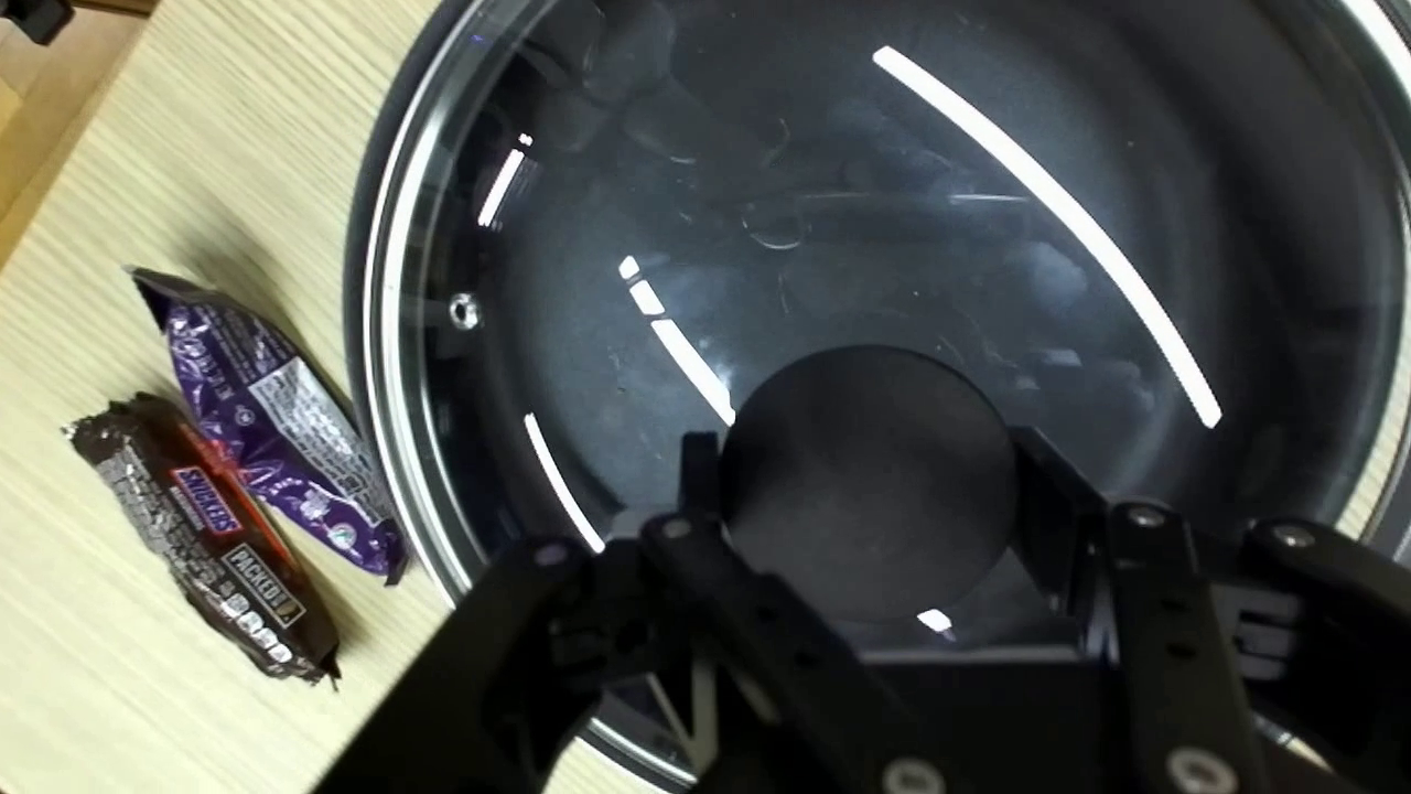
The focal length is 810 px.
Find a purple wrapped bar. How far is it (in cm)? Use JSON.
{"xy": [276, 425], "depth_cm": 28.9}
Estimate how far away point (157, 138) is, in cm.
28.1
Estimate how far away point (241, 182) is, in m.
0.282
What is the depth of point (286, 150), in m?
0.276
